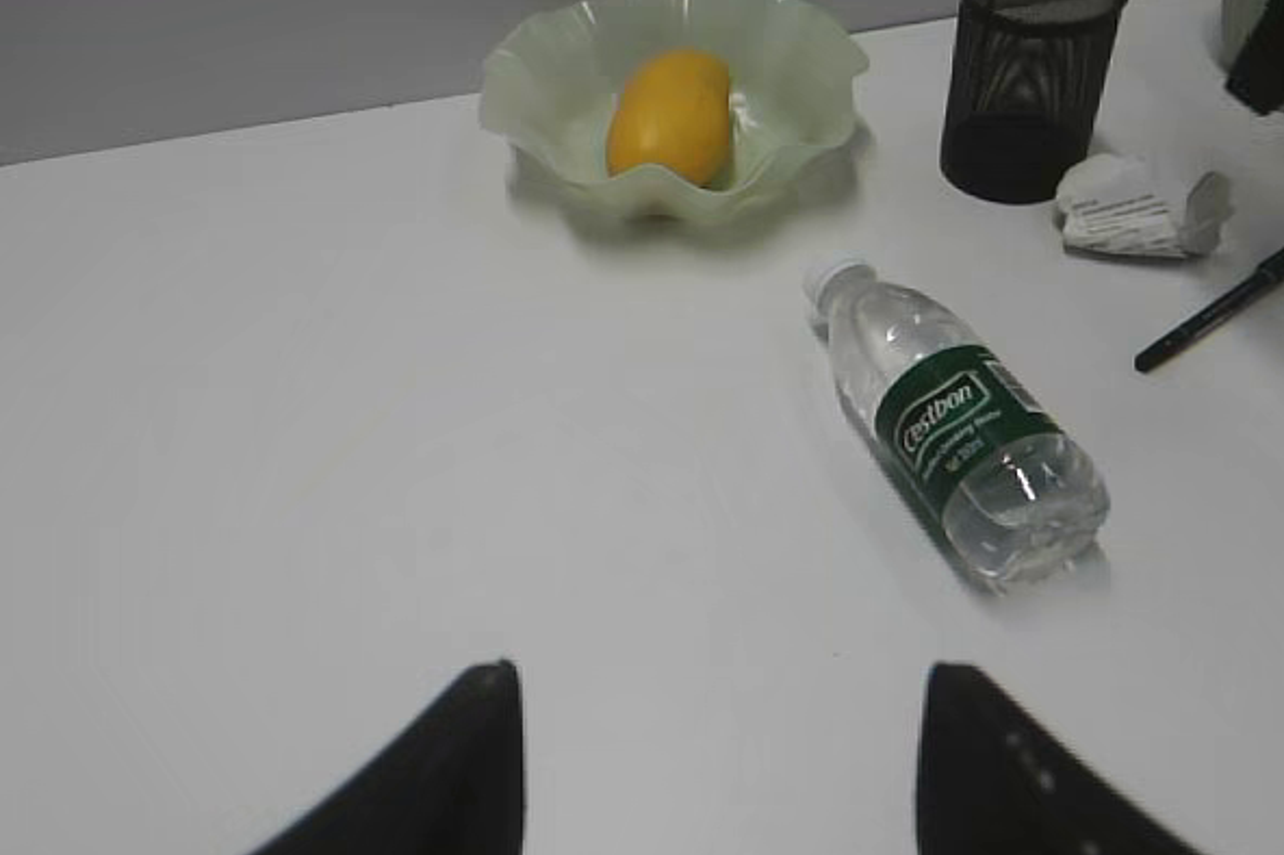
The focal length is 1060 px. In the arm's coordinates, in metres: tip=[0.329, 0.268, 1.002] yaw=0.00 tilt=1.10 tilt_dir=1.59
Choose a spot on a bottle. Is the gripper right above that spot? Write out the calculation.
Bottle: at (966, 428)
Going straight down, the gripper lands: below the image
Offset right in the image ≈ 0.092 m
Offset up in the image ≈ 0.224 m
Image right, in the arm's axes = (cos(yaw), sin(yaw)) = (cos(0.00), sin(0.00)) = (1.000, 0.000)
Image up, in the arm's axes = (-sin(yaw), cos(yaw)) = (0.000, 1.000)
Move = offset right × image right + offset up × image up = 0.092 × (1.000, 0.000) + 0.224 × (0.000, 1.000) = (0.092, 0.224) m
Goal = tip + move = (0.329, 0.268) + (0.092, 0.224) = (0.421, 0.492) m
Length of the move = √(0.092² + 0.224²) = 0.242 m
Lined up (within 0.02 m)? 0.242 ≥ 0.02, so no
